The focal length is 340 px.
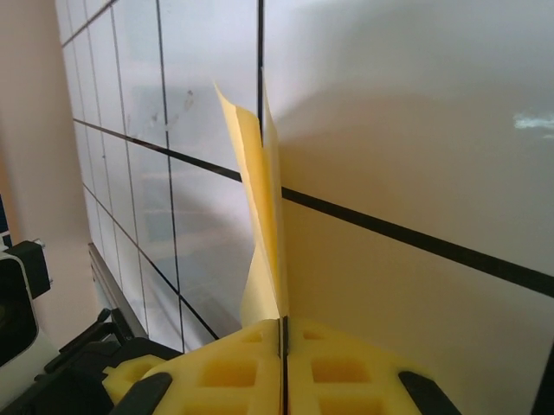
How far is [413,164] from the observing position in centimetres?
8.0

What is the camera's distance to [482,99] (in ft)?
0.216

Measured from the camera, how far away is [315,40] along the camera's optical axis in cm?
9.8

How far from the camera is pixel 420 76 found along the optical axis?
0.075 metres

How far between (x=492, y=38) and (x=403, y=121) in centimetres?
2.3

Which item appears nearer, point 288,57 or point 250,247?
point 288,57

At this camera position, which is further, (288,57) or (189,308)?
(189,308)

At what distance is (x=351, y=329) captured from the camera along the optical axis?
0.106m

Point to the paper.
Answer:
(260, 207)

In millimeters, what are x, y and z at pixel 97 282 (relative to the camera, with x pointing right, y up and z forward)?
(-318, -126, 602)

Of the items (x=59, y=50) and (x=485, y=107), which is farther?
(x=59, y=50)

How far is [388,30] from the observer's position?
0.079m

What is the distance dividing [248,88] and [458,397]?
0.116 meters

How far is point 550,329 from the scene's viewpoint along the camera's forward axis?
6.3 cm

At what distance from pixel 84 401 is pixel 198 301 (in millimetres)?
79

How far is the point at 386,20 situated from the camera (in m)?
0.079

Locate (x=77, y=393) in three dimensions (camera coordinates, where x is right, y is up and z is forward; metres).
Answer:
(-0.085, -0.078, 0.144)

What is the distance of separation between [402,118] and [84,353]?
0.524ft
